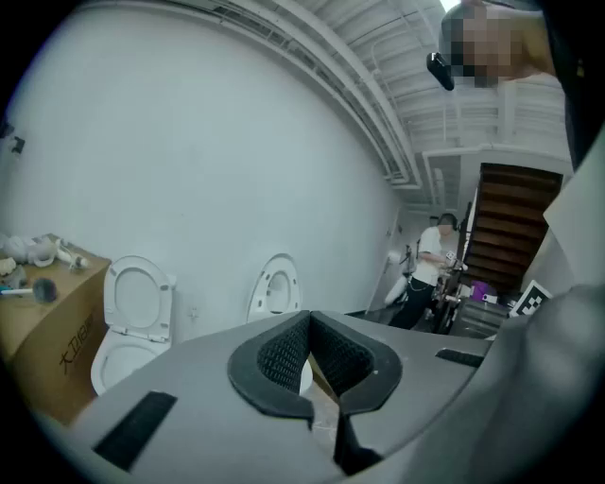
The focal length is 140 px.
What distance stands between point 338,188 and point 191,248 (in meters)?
1.384

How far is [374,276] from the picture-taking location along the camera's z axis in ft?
7.847

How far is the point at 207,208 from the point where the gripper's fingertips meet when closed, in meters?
0.934

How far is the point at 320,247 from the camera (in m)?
1.419

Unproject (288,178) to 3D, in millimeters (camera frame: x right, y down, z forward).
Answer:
(-131, -491, 1063)

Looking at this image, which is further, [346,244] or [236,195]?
[346,244]

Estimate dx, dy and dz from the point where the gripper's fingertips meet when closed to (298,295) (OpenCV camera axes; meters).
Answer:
(-0.066, 0.382, 0.984)

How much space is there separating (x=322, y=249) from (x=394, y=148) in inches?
58.70

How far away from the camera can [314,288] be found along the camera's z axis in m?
1.475

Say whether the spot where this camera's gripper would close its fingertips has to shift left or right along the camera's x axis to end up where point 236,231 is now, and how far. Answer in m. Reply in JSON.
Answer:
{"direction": "left", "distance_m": 0.473}

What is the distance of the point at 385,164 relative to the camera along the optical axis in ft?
5.530

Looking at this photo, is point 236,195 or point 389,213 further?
point 389,213

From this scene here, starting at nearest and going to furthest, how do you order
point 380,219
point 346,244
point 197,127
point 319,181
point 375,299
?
point 197,127 → point 319,181 → point 346,244 → point 380,219 → point 375,299

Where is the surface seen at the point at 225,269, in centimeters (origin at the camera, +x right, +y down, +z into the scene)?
(-55.4, 20.2, 90.4)

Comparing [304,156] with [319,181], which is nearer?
[304,156]

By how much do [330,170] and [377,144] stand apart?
0.904m

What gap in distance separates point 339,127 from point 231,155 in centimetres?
116.2

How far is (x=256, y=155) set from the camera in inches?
34.52

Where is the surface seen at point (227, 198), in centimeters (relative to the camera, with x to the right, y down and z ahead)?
(-50.2, -27.5, 83.2)

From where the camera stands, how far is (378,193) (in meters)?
1.956

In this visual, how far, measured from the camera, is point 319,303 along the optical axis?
5.207 feet

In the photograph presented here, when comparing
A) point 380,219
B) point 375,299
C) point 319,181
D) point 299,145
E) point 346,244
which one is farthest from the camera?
point 375,299

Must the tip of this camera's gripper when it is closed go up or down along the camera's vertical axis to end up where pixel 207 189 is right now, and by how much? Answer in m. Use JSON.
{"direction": "up", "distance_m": 0.366}

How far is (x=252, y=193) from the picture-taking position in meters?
0.925

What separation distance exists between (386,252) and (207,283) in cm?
277.0

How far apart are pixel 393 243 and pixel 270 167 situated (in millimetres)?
2758

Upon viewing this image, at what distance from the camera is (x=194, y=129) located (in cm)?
59.6
